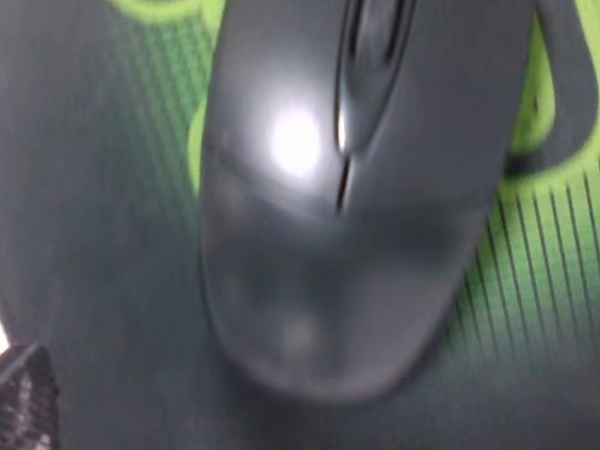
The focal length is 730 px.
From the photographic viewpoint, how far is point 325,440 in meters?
0.180

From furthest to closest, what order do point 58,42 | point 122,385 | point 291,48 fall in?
point 122,385, point 58,42, point 291,48

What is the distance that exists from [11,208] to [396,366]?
3.72 inches

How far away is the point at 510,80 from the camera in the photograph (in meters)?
0.134

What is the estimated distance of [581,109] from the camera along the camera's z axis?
154 millimetres

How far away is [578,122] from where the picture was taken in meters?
0.155

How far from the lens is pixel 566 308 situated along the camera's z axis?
0.167 meters

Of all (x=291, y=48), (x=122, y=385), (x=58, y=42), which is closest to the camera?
(x=291, y=48)

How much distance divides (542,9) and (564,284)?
0.198 feet

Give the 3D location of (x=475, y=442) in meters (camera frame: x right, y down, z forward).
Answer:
(0.042, 0.052, 0.177)

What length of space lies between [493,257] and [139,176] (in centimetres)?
8.1

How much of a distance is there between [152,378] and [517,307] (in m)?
0.087

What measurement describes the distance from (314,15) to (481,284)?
0.074 metres

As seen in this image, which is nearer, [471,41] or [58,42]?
[471,41]

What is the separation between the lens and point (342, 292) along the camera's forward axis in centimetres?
13.9

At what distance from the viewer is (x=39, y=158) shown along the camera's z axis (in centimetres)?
16.6

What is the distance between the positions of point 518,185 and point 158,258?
82 millimetres

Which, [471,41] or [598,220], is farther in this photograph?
[598,220]

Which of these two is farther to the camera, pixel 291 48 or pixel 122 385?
pixel 122 385

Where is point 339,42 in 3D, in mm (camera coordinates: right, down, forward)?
(7, -32, 127)

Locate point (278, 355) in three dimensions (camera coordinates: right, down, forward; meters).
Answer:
(-0.004, 0.027, 0.153)

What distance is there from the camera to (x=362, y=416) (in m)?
0.177

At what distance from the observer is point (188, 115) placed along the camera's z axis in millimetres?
159
